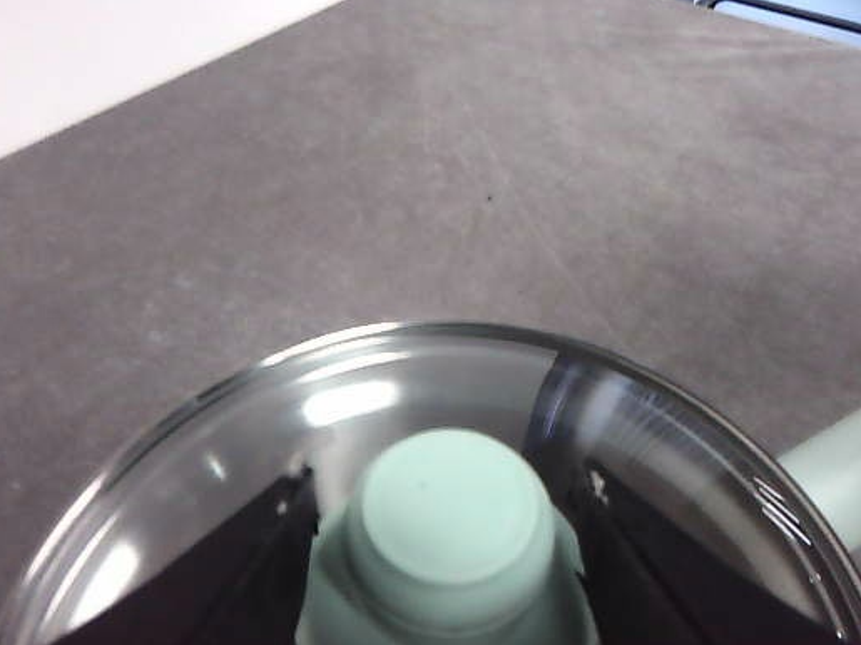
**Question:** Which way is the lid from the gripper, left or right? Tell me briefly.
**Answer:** Left, as far as I can tell.

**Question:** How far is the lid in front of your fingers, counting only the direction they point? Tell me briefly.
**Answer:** Something like 0.067m.

